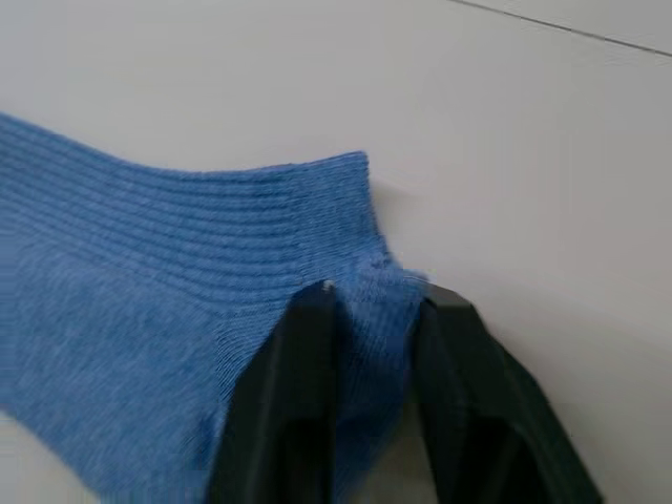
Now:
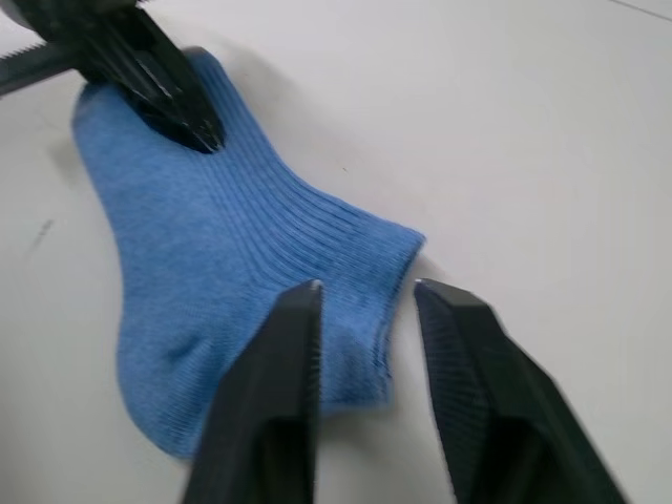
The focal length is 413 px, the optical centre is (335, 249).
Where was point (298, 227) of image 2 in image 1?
moved
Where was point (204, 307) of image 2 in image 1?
moved
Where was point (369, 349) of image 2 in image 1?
moved
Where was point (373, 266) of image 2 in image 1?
moved
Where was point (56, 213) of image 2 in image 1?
out of view
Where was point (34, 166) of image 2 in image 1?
out of view
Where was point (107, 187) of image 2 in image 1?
out of view
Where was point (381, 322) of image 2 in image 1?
moved
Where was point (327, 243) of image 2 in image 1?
moved
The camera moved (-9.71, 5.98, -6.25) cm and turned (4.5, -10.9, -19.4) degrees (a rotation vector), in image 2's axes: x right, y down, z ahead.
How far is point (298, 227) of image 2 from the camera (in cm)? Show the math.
Same point in image 1: it moved, so can't triangulate
Depth by eye ≈ 15.3 cm
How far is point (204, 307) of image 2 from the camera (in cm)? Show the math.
Same point in image 1: it moved, so can't triangulate
Depth by eye ≈ 13.6 cm
